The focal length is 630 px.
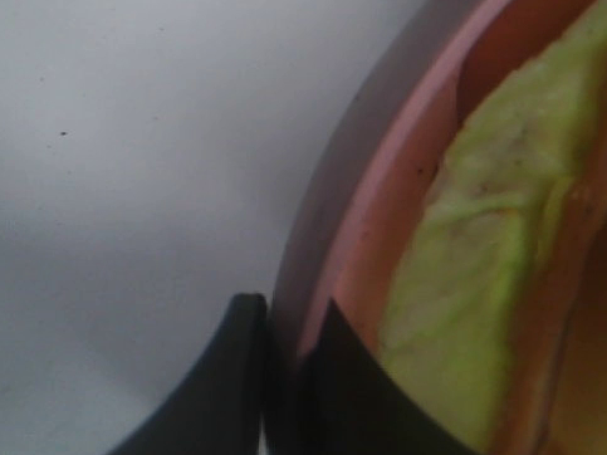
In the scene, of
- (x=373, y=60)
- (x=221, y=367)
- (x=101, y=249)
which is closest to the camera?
(x=221, y=367)

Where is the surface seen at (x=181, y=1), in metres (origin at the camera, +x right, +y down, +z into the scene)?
(-0.041, -0.077, 0.207)

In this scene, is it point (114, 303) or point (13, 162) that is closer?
point (13, 162)

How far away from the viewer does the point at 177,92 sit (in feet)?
0.716

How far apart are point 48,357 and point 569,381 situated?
188mm

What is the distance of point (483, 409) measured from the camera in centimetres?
11.4

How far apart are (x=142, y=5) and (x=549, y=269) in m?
0.155

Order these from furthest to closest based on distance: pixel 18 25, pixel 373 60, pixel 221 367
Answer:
pixel 373 60, pixel 18 25, pixel 221 367

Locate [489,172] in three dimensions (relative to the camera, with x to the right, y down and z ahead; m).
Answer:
(0.030, -0.009, 0.104)

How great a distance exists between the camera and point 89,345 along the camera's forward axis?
0.241 meters

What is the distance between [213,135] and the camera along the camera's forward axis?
230mm

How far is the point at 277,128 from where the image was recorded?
0.241 metres

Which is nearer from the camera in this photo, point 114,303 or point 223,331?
point 223,331

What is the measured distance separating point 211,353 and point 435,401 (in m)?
0.043

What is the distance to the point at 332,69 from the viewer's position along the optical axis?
9.56 inches

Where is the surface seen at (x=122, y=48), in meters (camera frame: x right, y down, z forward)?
(-0.060, -0.060, 0.204)

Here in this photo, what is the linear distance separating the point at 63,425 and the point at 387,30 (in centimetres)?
20.1

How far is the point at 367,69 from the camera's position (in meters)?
0.250

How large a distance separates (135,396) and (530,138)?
0.205 metres

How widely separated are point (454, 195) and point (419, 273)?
1.4 cm

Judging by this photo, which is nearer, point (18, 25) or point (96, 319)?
point (18, 25)

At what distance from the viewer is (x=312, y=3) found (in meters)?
0.229

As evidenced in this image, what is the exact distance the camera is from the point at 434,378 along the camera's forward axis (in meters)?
0.112
